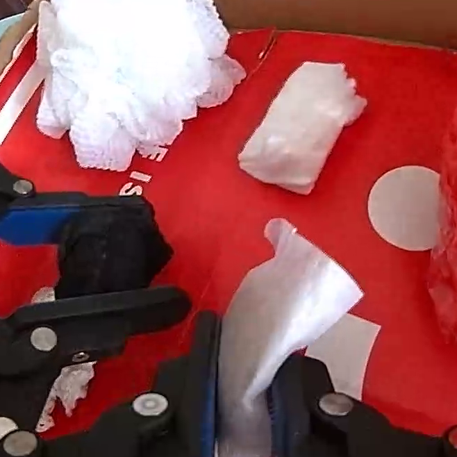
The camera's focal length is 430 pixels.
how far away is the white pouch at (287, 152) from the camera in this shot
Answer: Around 0.148 m.
